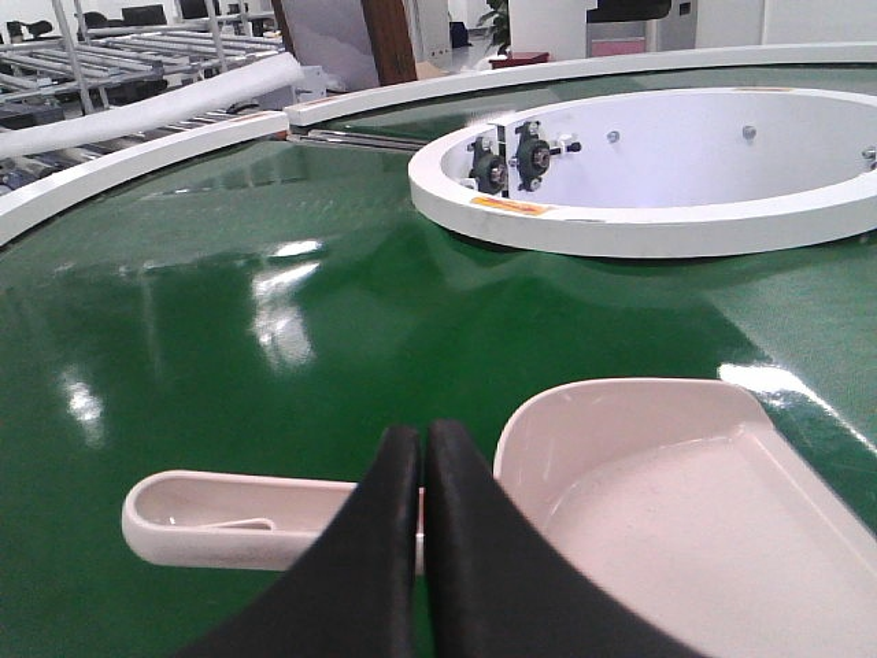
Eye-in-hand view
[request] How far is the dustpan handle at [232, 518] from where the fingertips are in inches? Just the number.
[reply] 5.3
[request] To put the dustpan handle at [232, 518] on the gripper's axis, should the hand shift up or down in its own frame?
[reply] down
